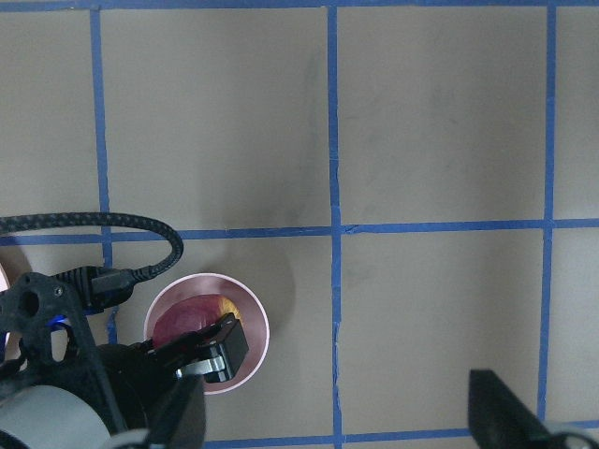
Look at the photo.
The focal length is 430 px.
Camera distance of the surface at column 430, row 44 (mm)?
About 456 millimetres
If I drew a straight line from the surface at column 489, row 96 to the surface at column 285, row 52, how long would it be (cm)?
About 22.1 centimetres
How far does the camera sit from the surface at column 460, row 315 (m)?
About 0.484 metres
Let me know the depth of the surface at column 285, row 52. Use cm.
About 45.0 centimetres
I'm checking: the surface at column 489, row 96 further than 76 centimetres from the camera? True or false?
False
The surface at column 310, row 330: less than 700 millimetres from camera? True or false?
True
